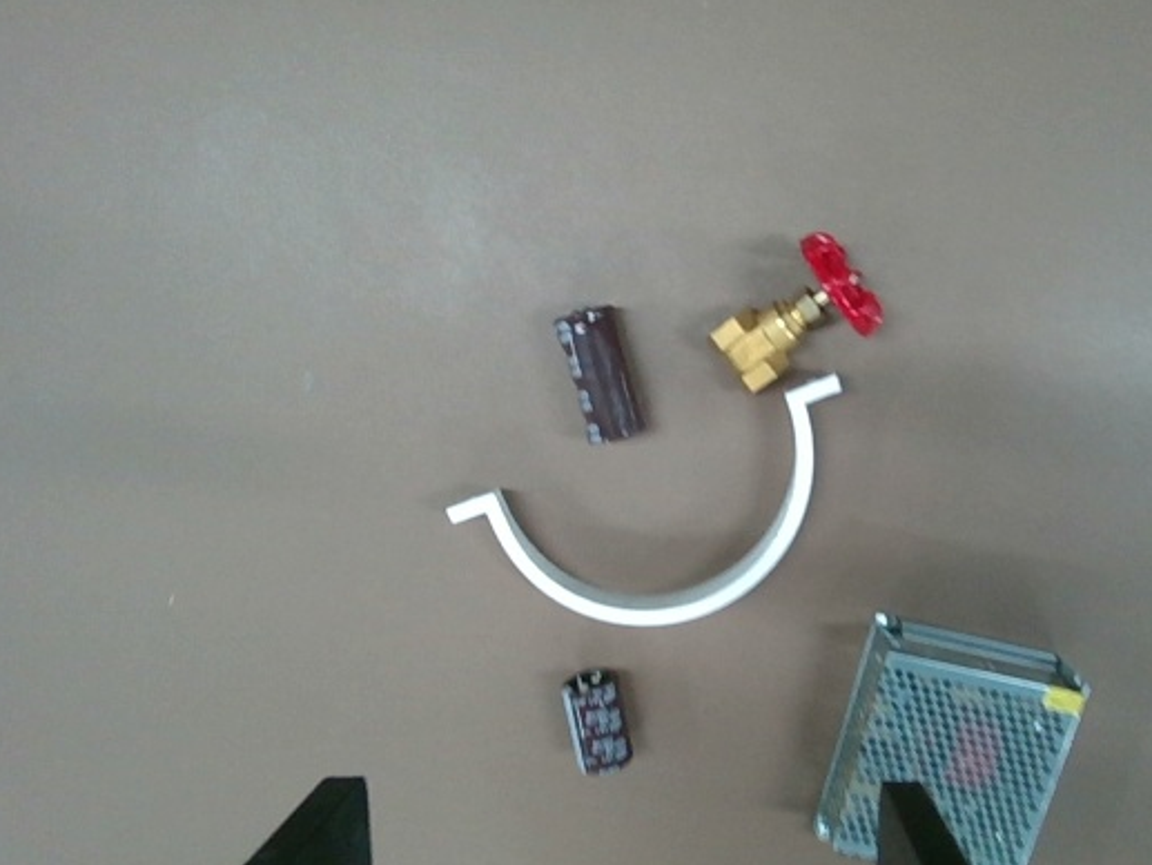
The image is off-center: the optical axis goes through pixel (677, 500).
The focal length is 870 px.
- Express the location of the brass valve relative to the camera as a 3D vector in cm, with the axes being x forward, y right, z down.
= [39.5, 5.6, -7.7]
